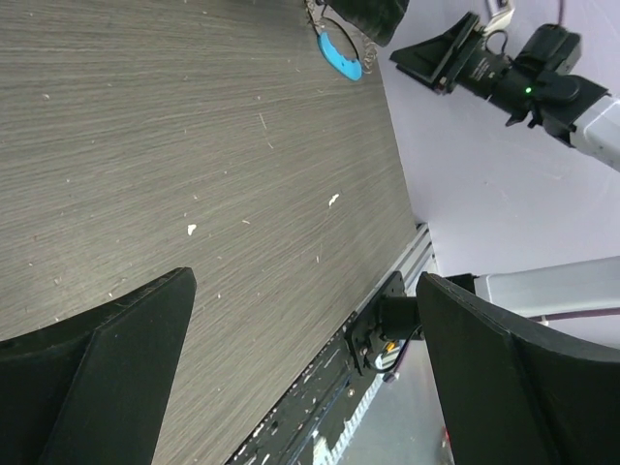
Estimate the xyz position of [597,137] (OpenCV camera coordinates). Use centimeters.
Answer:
(33.9, -11.5, 44.4)

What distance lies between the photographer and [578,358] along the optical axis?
0.207 feet

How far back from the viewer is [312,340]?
433 millimetres

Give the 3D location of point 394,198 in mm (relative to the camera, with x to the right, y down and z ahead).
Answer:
(152, -65, 684)

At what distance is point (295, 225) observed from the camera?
0.43 m

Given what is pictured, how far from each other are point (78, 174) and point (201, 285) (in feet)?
0.41

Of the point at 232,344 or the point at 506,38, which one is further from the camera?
the point at 506,38

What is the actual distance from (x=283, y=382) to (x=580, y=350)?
0.35 metres

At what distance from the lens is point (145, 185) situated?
0.28m

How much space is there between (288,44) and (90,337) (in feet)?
1.49

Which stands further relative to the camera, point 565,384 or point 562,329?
point 562,329

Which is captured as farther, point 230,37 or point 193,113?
point 230,37

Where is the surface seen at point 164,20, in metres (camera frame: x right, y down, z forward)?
(-0.121, -0.176, 0.311)

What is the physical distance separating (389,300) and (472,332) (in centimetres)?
46.9

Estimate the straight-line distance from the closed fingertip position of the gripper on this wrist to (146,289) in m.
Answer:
0.06

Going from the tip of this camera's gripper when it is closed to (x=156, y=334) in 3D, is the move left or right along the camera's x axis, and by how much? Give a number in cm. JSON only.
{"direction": "left", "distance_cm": 4.4}

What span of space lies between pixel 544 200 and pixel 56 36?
2.427 ft

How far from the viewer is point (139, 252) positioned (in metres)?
0.27

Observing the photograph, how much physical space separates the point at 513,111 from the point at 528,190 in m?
0.24

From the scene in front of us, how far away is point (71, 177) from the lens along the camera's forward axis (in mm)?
240

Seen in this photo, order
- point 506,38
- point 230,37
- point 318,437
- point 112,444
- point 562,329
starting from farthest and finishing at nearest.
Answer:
point 562,329 → point 506,38 → point 318,437 → point 230,37 → point 112,444

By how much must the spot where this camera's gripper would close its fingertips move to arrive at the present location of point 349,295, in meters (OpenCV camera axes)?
(0.055, 0.066, 0.363)

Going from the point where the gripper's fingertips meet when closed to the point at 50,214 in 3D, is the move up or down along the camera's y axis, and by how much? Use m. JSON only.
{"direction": "up", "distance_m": 0.029}

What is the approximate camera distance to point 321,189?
482mm

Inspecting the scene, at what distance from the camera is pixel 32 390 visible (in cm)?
6.3

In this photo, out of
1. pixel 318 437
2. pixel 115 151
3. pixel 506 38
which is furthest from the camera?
pixel 506 38

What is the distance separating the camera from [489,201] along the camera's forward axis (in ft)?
2.41
